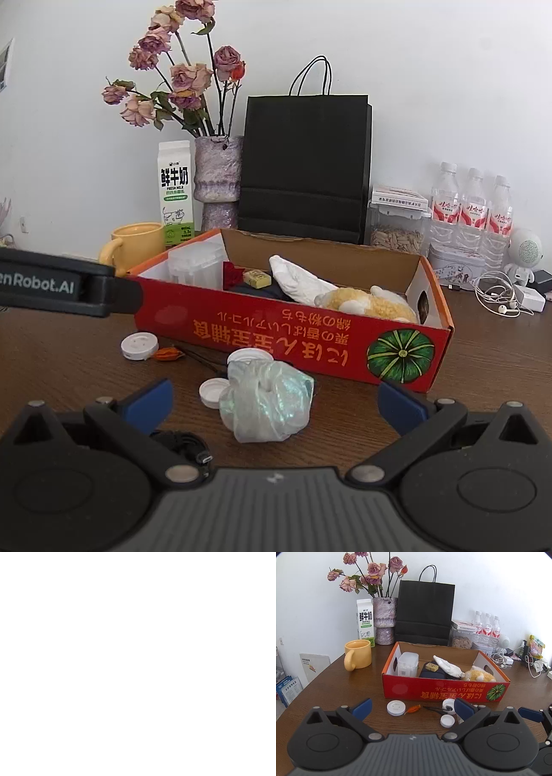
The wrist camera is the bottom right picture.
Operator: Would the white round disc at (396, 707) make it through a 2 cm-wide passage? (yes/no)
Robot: no
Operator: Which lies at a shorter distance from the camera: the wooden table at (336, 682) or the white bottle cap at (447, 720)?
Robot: the white bottle cap
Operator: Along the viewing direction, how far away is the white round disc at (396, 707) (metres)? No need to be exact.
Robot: 0.27 m
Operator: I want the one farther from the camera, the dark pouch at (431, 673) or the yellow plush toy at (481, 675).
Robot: the dark pouch
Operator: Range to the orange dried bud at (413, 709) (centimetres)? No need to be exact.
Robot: 27 cm
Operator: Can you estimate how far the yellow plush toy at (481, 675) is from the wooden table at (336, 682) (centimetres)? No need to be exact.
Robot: 41 cm
